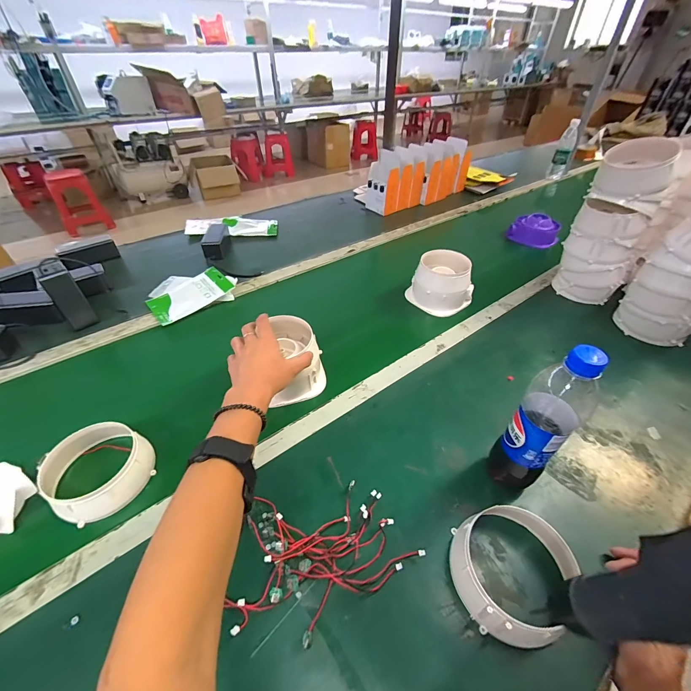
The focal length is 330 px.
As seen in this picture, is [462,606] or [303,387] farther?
[303,387]

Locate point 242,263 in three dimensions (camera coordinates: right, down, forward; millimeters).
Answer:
(-324, -260, 1025)

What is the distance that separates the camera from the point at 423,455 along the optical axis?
0.49 meters

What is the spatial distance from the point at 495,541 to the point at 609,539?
0.453 feet

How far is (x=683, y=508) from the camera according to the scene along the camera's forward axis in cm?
42.0

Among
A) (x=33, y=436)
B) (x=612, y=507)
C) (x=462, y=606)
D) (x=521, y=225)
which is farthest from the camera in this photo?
(x=521, y=225)

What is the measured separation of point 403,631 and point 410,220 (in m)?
1.24

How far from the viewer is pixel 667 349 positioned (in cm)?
65.4

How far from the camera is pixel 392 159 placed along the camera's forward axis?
3.536ft

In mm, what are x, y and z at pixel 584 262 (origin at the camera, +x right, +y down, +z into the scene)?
(550, -191, 748)

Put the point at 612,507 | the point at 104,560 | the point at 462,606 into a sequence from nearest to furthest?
the point at 462,606, the point at 104,560, the point at 612,507

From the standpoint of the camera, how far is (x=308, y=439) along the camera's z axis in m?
0.50

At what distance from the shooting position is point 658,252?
2.002 ft

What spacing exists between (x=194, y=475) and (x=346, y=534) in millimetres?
205

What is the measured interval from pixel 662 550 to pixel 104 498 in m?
0.53

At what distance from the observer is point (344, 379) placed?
2.861ft

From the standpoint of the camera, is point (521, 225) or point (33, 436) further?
point (521, 225)

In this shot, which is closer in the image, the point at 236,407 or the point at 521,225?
the point at 236,407

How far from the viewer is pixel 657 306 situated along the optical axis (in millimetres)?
620

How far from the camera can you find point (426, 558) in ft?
1.24

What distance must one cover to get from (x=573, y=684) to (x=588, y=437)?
12.64 inches

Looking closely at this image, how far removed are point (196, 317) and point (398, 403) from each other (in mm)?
507

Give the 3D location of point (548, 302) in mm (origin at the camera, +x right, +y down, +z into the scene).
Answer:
(515, -110, 824)
